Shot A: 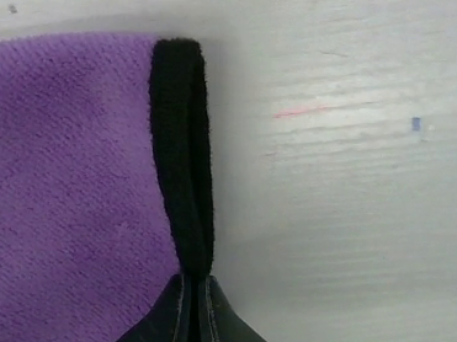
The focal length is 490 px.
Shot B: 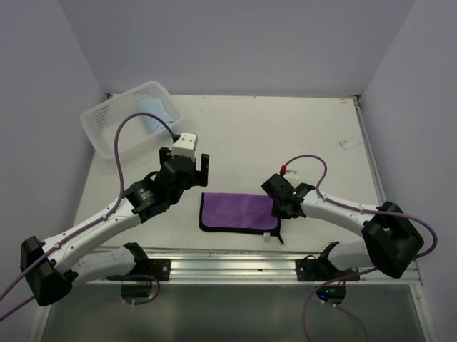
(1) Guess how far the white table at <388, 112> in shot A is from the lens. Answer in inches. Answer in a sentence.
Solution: The distance between the lens and the white table at <388, 112> in shot A is 5.3 inches.
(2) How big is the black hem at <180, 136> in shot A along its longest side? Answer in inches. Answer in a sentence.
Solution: The maximum extent of the black hem at <180, 136> in shot A is roughly 2.5 inches.
